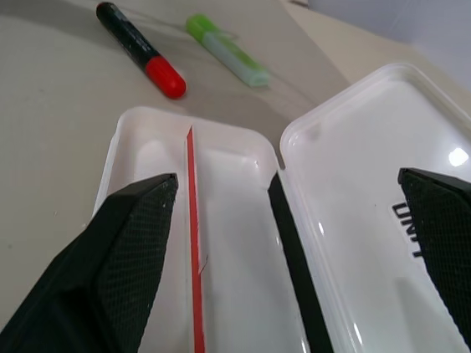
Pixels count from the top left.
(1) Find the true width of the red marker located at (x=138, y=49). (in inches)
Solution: 0.7 in.
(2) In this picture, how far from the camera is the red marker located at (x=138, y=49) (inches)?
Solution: 10.0 in.
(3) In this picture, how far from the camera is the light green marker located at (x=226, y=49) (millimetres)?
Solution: 312 mm.
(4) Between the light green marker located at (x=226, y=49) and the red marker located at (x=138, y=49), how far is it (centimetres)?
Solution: 8.7 cm.
